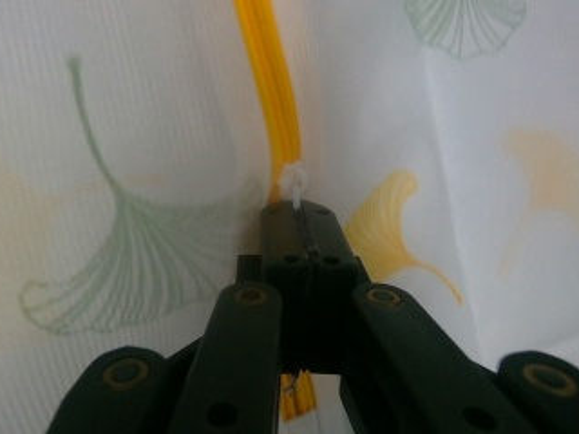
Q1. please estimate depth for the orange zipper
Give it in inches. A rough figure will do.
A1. Approx. 4 inches.

